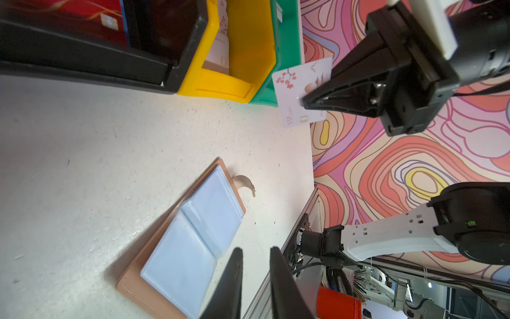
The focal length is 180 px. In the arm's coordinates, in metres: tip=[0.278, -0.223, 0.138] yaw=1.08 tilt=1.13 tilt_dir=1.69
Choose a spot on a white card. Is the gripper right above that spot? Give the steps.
White card: at (294, 81)
Where the gripper would land: (135, 224)
Gap right in the image ≈ 0.096 m
Gap up in the image ≈ 0.133 m
Image right, in the arm's axes = (cos(yaw), sin(yaw)) = (cos(1.08), sin(1.08)) = (0.471, 0.882)
Image up, in the arm's axes = (-sin(yaw), cos(yaw)) = (-0.882, 0.471)
Move = gap right × image right + gap up × image up = 0.096 × (0.471, 0.882) + 0.133 × (-0.882, 0.471) = (-0.072, 0.147) m
New position = tip + move = (0.278, -0.223) + (-0.072, 0.147) = (0.206, -0.076) m
Length of the move = √((-0.072)² + 0.147²) = 0.164 m
Lined up (within 0.02 m)? 0.164 ≥ 0.02, so no
